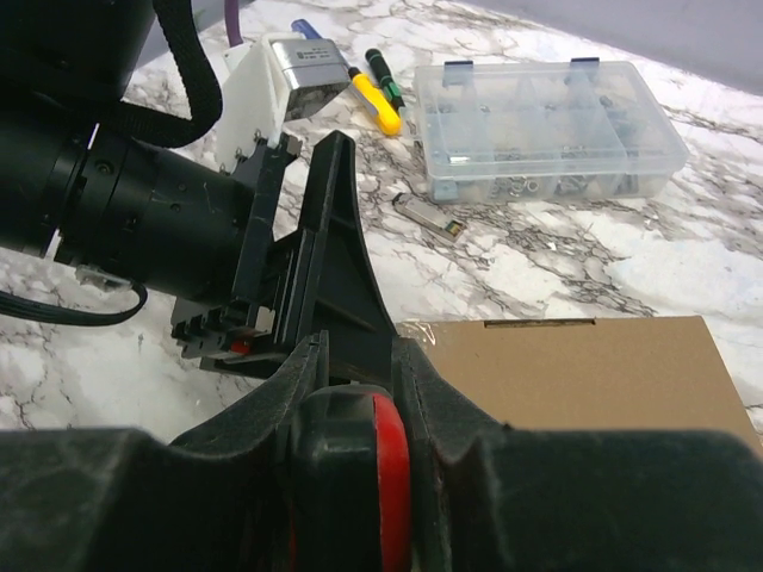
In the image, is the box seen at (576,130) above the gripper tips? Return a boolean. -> true
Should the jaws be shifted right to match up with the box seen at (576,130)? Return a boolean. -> true
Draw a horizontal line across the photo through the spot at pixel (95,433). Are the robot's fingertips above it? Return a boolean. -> true
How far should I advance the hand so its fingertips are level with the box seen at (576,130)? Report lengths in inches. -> 10.3
